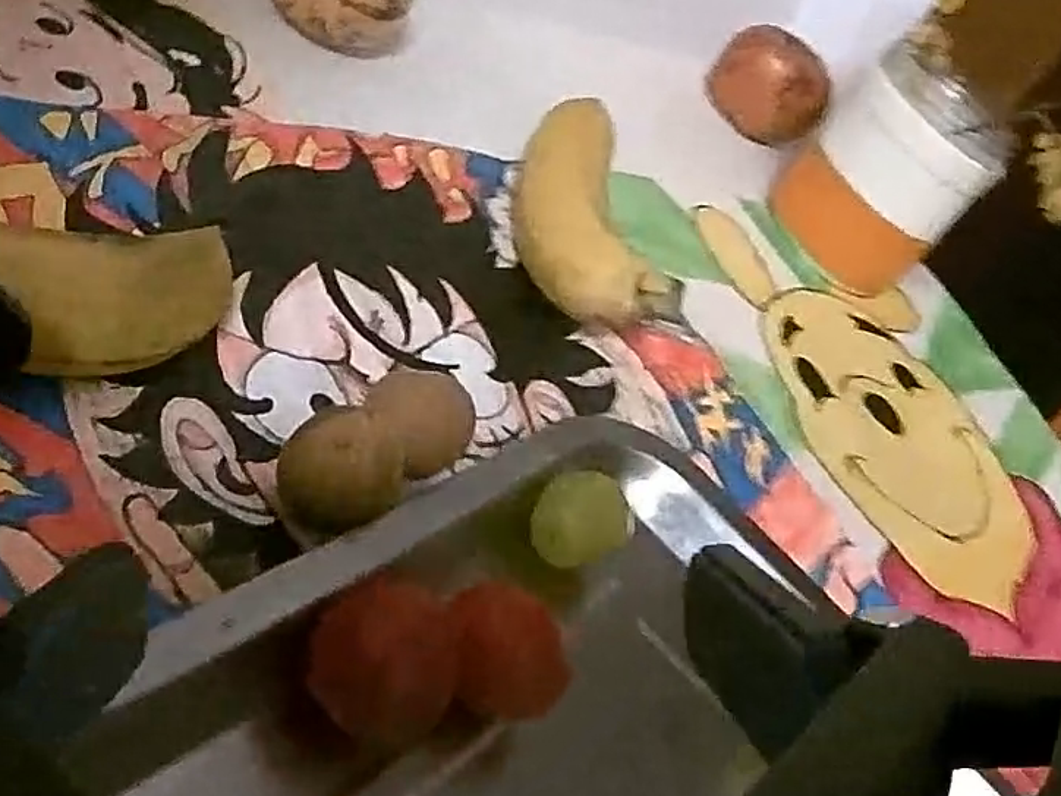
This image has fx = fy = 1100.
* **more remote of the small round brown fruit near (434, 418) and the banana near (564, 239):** The banana.
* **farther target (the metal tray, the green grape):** The green grape.
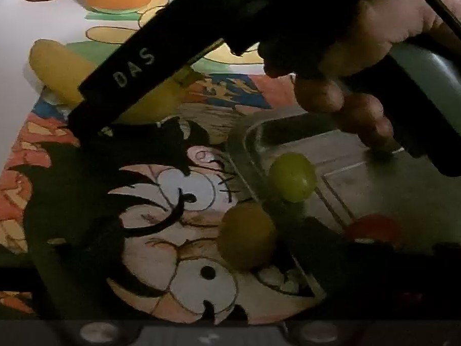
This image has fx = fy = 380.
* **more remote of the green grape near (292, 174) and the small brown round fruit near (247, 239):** The green grape.
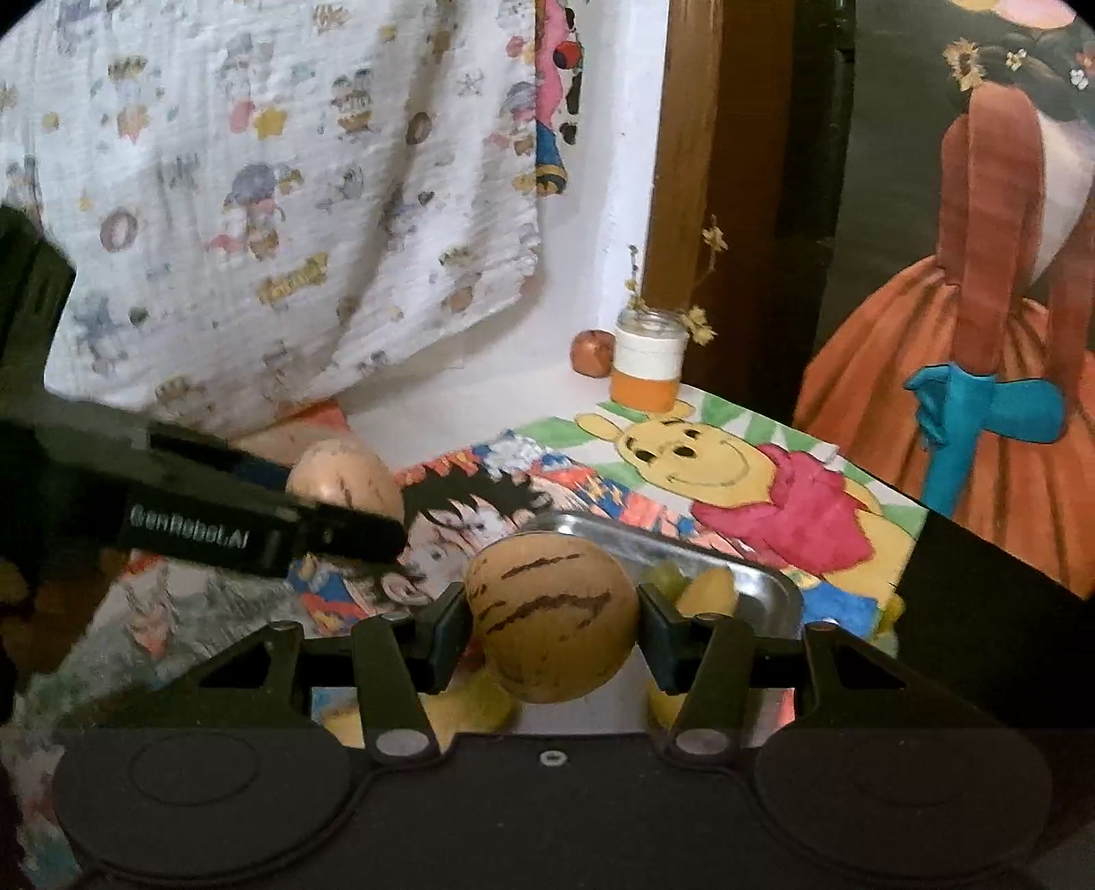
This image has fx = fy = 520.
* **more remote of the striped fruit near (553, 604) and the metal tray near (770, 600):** The metal tray.
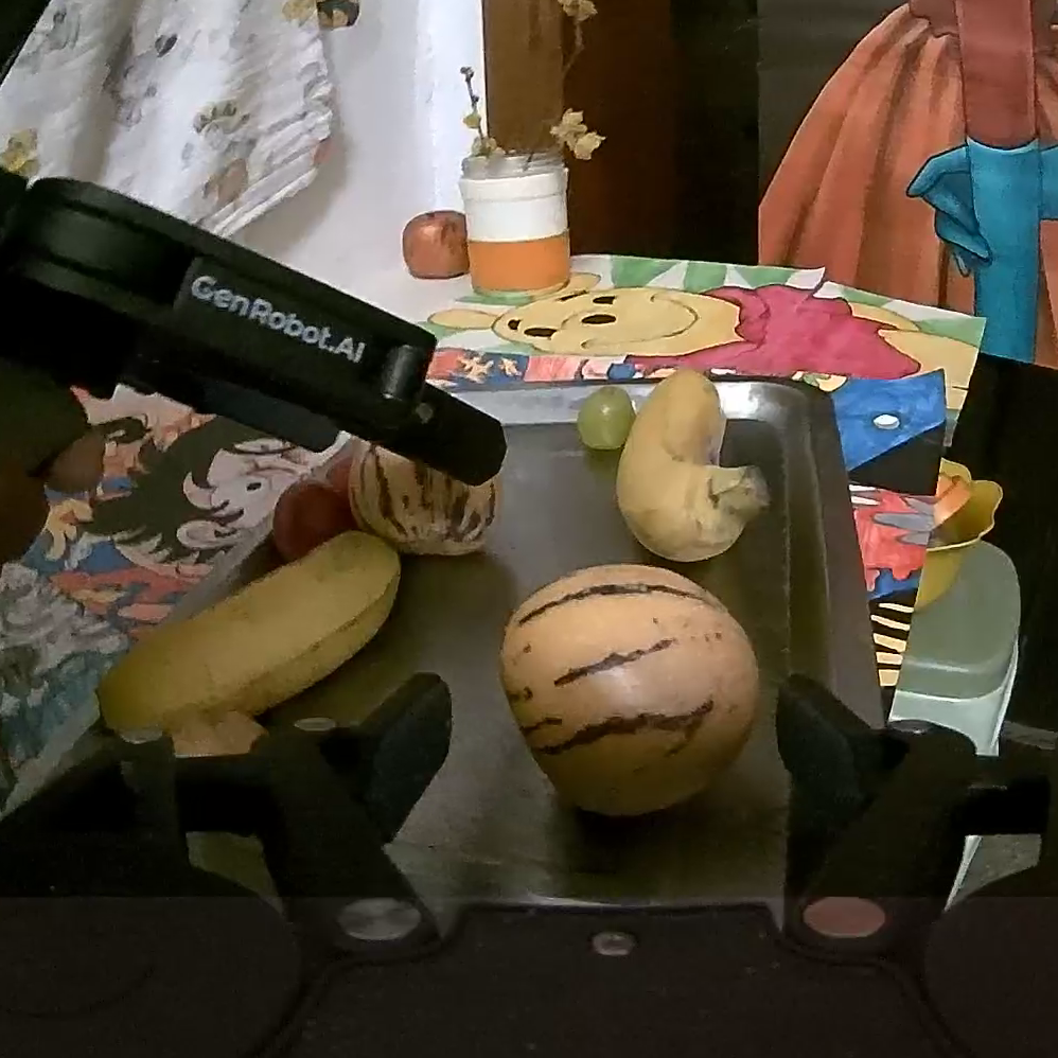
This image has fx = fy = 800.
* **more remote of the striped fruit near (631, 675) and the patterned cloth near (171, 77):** The patterned cloth.
